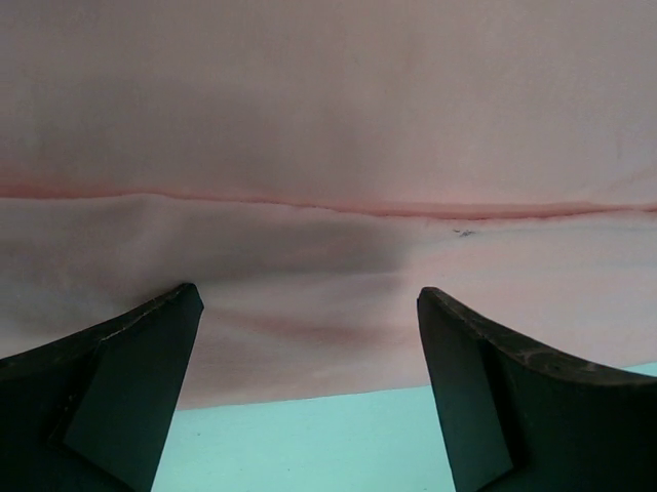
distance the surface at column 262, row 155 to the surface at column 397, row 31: 5.4 cm
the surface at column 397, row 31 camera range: 11.6 cm
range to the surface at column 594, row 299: 20.6 cm
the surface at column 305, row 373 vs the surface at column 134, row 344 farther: the surface at column 305, row 373
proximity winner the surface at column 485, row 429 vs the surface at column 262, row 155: the surface at column 485, row 429
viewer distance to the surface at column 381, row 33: 11.6 cm
